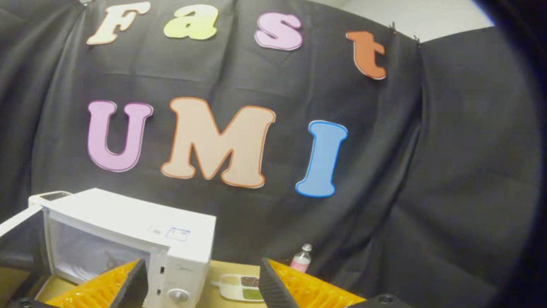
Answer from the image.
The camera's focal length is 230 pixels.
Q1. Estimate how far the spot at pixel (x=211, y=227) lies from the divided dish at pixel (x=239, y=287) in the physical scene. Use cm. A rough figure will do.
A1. approx. 27 centimetres

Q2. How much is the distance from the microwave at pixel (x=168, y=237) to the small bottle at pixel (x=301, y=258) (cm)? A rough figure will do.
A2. approx. 44 centimetres

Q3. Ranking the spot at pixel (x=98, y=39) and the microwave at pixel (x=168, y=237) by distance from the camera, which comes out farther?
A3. the spot at pixel (x=98, y=39)

